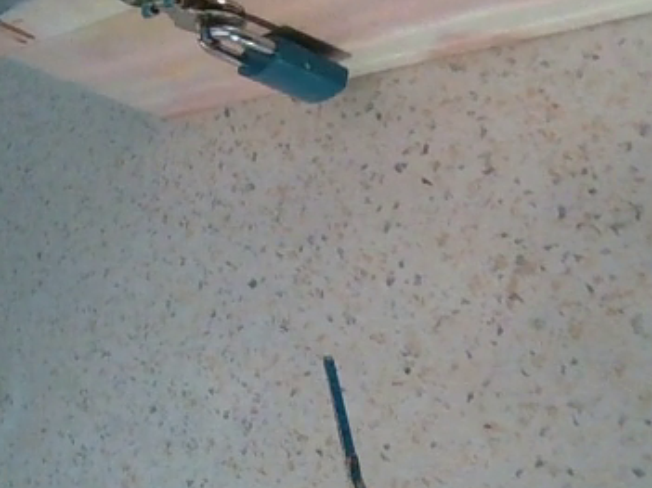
Q1. Depth reading at the padlock?
A1. ~8.4 inches

Q2. Where along the depth axis is pixel (162,256), counting from the camera?
A2. ~11.9 inches

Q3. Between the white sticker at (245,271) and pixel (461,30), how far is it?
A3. not in view

